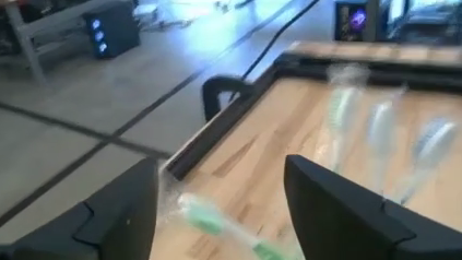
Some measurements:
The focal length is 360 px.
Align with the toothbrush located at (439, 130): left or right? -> right
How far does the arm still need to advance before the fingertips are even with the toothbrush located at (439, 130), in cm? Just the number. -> 10
